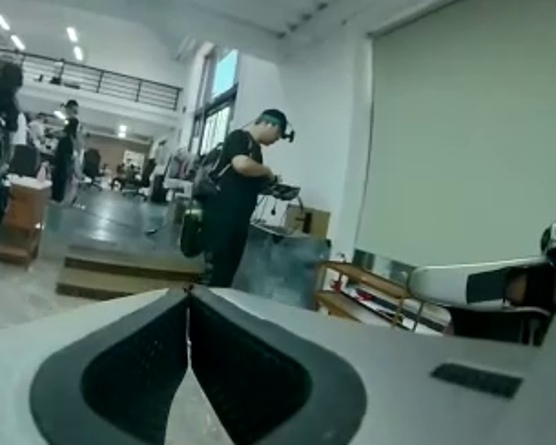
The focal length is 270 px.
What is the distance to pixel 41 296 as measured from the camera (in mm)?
1490

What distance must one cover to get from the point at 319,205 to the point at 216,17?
215.7 centimetres

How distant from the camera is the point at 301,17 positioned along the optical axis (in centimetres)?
240.3

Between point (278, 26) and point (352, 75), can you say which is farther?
point (278, 26)

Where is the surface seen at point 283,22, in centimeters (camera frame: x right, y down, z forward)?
(18.8, -205.1, 250.6)

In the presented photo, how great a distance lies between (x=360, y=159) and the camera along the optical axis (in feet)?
7.352

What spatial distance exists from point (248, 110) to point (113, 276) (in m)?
2.699

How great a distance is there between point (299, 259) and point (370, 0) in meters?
2.038

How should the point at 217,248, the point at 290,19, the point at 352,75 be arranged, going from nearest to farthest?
1. the point at 217,248
2. the point at 352,75
3. the point at 290,19

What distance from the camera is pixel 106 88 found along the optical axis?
3.792 metres

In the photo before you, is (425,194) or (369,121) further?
(369,121)

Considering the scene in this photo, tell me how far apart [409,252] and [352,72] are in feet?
4.656

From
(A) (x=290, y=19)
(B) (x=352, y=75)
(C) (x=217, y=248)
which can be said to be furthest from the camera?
(A) (x=290, y=19)

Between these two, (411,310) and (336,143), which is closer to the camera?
(411,310)

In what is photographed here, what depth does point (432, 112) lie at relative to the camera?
1840mm

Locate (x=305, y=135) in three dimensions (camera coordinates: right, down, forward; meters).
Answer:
(0.283, -0.801, 2.618)

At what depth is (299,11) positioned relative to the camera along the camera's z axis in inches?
90.80

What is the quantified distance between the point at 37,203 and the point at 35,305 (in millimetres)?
860

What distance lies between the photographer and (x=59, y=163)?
2842 mm

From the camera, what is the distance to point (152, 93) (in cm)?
421.9

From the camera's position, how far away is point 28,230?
5.563 ft

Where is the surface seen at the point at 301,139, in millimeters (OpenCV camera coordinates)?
(249, -777, 2652)

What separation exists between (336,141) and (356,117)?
0.247m
